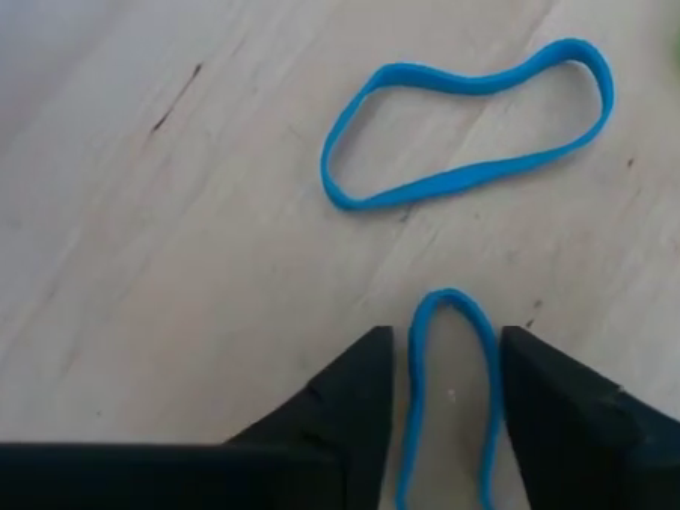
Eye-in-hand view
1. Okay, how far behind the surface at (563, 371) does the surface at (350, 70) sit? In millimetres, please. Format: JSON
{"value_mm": 32}
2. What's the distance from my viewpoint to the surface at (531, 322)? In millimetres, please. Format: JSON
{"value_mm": 95}
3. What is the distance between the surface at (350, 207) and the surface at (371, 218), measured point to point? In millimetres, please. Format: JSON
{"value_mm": 5}
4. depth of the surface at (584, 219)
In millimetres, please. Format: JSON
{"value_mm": 97}
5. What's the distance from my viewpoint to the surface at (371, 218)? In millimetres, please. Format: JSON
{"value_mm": 104}
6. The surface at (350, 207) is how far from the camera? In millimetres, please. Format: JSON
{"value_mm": 103}
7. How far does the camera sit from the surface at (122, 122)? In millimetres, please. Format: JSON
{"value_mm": 115}
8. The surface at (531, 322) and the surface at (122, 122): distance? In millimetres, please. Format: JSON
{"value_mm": 99}
